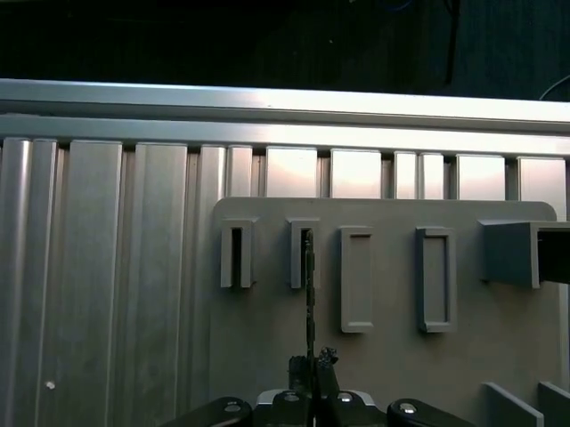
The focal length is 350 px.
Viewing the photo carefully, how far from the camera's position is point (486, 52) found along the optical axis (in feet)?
3.43

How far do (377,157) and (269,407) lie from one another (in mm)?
156

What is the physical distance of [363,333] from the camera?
0.20 meters

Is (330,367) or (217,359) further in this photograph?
(217,359)

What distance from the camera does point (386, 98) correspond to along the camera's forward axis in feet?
0.70

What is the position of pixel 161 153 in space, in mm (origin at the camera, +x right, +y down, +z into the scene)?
(-73, -39, 211)

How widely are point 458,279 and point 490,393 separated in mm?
66

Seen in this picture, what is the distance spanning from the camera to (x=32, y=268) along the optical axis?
8.02 inches

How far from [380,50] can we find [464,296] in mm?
985

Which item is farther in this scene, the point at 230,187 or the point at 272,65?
the point at 272,65

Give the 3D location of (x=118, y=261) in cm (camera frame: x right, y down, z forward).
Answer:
(-9.7, 2.5, 20.6)

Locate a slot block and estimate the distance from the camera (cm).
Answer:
(298, 254), 18.8 cm

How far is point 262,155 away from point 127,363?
14.6cm

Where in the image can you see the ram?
(309,299)

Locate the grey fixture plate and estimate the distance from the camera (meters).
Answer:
(392, 356), 0.203 meters

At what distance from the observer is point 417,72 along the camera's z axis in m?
1.02

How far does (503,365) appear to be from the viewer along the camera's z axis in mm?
205

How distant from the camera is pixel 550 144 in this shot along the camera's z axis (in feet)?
0.72

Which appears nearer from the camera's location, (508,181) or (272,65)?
(508,181)

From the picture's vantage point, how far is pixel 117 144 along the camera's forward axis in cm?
21.1
